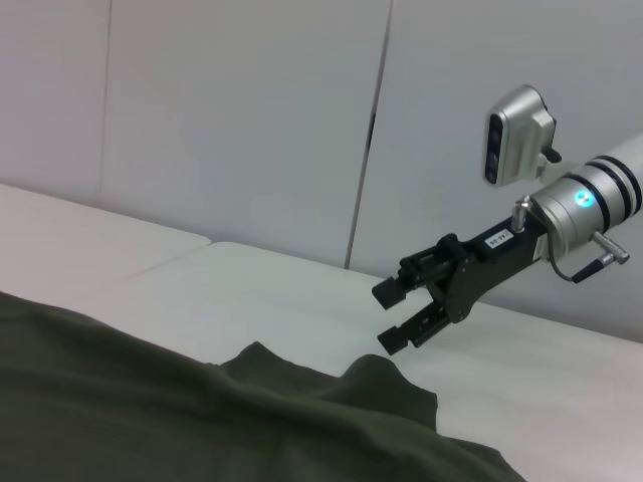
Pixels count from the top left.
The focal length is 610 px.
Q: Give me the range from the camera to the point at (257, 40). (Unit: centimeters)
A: ~80 centimeters
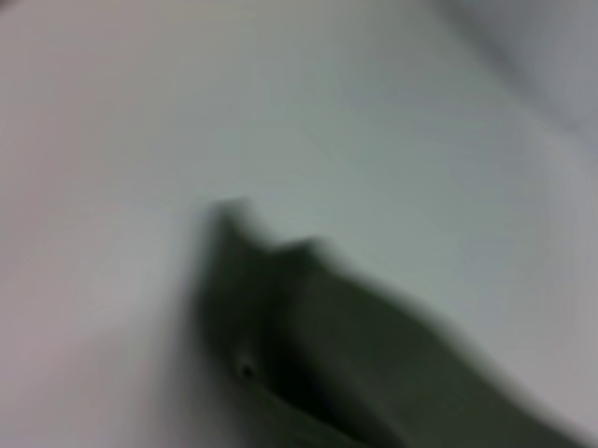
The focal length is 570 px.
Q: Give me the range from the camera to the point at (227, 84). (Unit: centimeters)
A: ~41 centimeters
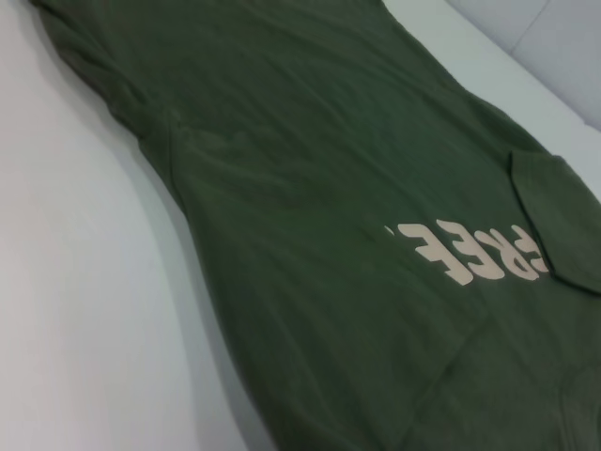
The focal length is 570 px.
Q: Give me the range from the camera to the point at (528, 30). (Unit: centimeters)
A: ~100 centimeters
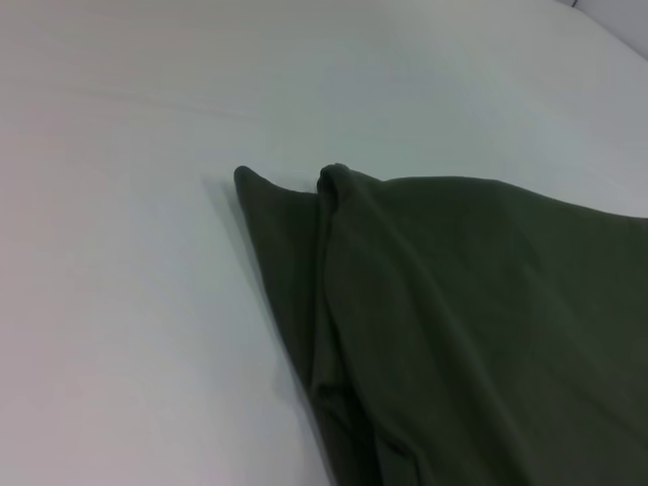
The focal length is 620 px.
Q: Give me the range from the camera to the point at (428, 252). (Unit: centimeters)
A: ~30 centimeters
